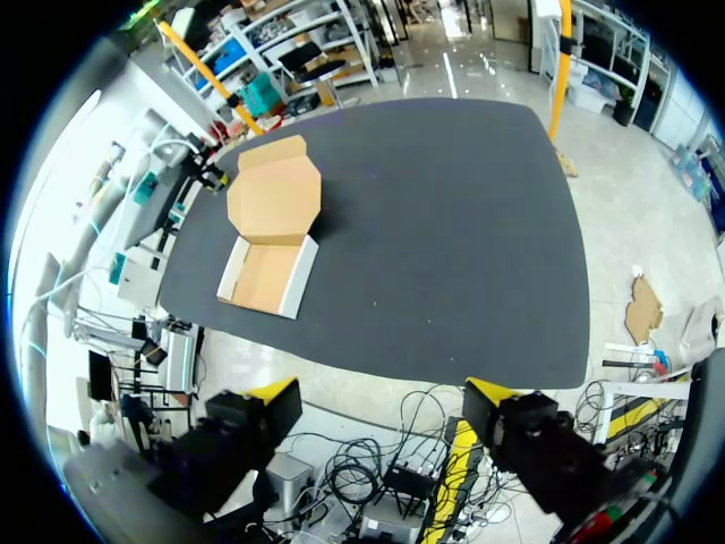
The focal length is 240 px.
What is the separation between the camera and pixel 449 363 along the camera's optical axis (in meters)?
0.308

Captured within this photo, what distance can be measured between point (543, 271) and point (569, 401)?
965 mm

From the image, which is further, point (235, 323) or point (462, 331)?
point (235, 323)

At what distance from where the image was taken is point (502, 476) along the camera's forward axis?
735mm

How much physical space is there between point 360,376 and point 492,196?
95.5cm

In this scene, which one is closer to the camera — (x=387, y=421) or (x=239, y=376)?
(x=387, y=421)

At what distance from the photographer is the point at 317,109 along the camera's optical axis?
2002mm

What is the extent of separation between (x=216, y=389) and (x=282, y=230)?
1.574m

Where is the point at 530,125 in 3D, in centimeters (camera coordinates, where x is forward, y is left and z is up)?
(39.0, -37.6, 41.2)

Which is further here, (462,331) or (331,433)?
(331,433)

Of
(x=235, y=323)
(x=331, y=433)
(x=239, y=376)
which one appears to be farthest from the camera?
(x=239, y=376)

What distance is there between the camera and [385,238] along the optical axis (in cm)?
39.1

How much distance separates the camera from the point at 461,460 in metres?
0.802

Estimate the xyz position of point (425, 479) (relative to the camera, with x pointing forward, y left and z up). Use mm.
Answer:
(759, -196, -800)

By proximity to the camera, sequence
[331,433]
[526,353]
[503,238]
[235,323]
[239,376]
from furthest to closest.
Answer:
[239,376] > [331,433] > [235,323] > [503,238] > [526,353]

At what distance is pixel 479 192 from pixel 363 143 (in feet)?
1.000

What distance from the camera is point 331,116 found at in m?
0.582

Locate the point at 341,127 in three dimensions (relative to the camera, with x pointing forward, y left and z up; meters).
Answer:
(0.541, 0.104, 0.454)

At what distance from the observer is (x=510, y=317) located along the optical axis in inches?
11.88

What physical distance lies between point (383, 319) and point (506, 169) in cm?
37.1

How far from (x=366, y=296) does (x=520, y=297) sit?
0.236 m

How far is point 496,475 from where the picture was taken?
2.398 ft

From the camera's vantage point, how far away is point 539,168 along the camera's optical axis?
1.157 feet
